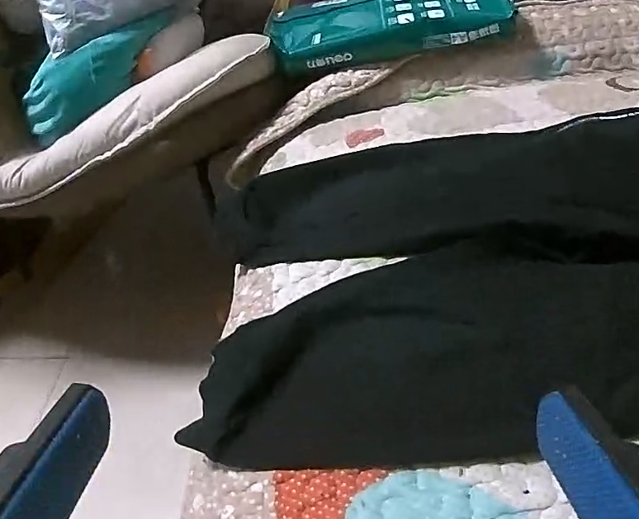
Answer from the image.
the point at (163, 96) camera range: 59.1 centimeters
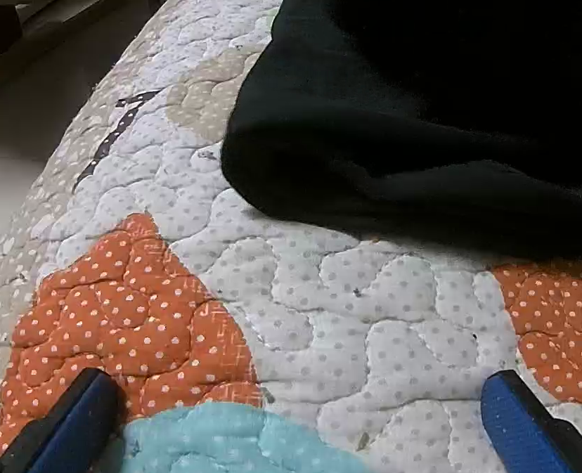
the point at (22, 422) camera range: 10.0 centimeters
